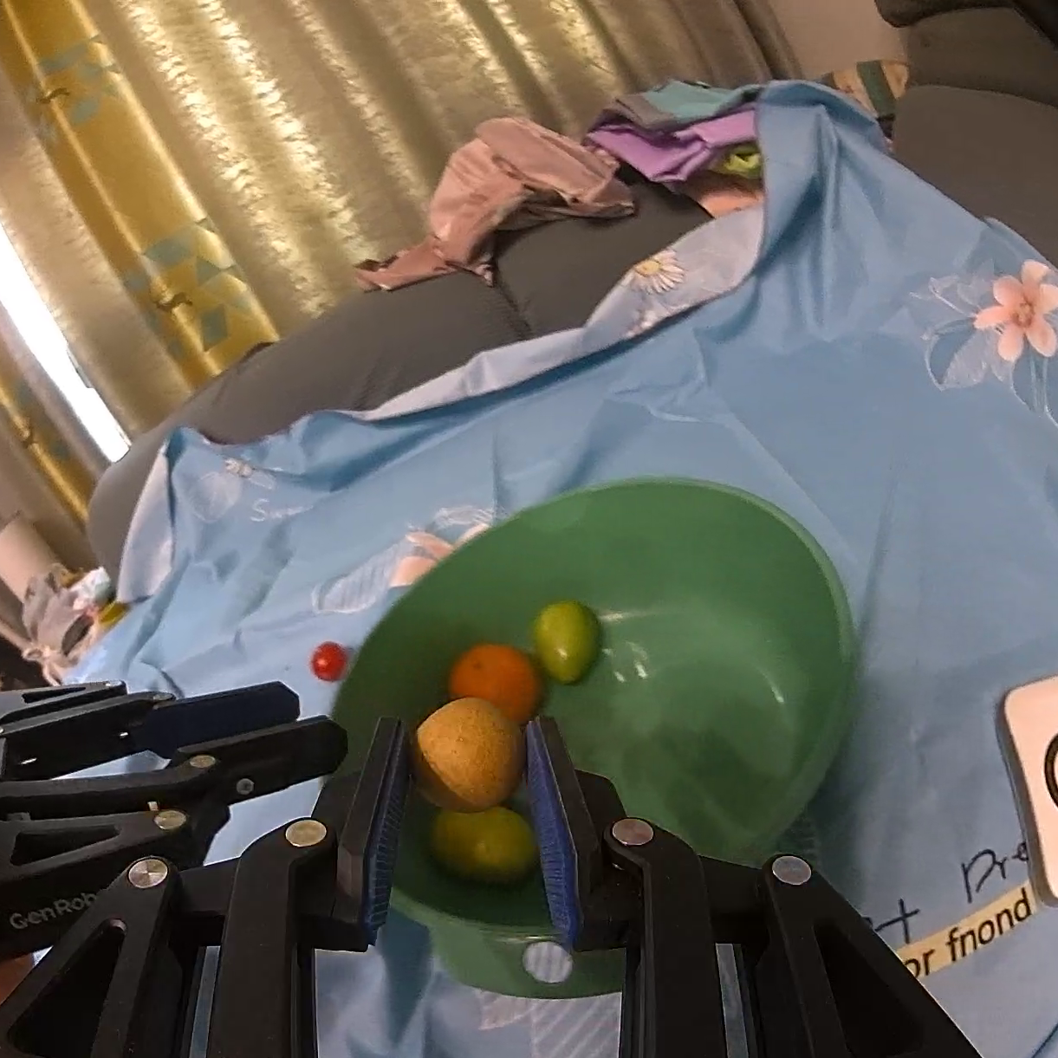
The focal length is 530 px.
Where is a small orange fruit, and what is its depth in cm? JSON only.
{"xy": [502, 674], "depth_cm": 25.2}
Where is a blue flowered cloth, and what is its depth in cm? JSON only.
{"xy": [858, 353], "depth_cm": 37.0}
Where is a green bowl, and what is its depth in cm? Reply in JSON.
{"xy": [713, 702], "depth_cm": 21.5}
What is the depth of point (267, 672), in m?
0.42
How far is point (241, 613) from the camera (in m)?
0.46
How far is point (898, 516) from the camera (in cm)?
23.7
